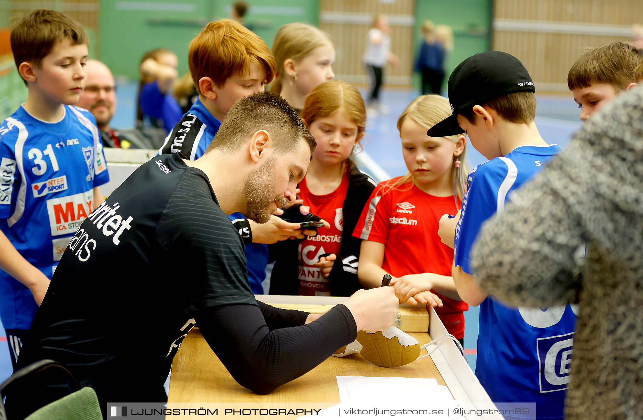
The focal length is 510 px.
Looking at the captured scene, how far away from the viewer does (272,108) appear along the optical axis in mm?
1702

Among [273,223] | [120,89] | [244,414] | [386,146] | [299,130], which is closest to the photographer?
[244,414]

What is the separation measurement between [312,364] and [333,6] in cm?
1914

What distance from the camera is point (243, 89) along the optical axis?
2.30 m

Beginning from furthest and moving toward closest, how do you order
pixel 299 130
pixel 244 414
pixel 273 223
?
1. pixel 273 223
2. pixel 299 130
3. pixel 244 414

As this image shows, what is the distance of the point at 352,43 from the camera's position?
752 inches

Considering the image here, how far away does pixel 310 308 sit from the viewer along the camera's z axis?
1.95 meters

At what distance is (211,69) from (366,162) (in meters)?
6.56

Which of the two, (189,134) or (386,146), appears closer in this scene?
(189,134)

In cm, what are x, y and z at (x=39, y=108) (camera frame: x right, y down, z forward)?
(-133, -48, 241)

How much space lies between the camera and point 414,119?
2348mm

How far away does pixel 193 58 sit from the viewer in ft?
7.77

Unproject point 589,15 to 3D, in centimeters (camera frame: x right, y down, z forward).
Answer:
(996, -721, 1898)

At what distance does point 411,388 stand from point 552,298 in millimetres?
789

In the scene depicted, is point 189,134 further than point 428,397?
Yes

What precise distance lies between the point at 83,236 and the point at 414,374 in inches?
42.1

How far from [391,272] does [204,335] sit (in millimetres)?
1184

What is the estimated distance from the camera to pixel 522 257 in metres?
0.71

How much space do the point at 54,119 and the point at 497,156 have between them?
2.04 m

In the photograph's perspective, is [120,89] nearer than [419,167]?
No

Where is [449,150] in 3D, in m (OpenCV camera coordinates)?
(0.59, -0.27, 2.35)

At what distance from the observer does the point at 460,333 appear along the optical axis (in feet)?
7.59

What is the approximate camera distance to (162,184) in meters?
1.43
